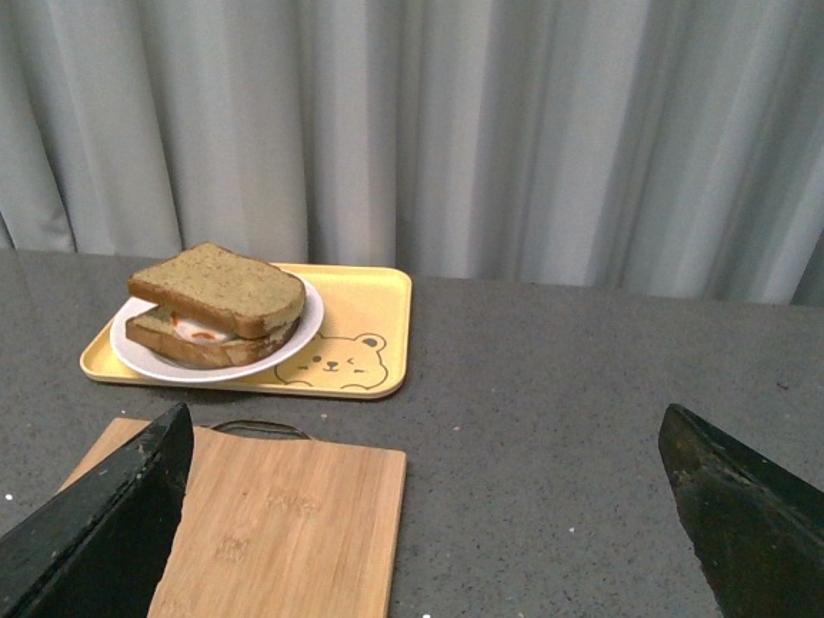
1. The top slice: left or right of the hand?
left
2. With 70 centimeters more along my pointing direction, would I still be short of the top slice? Return a boolean.
False
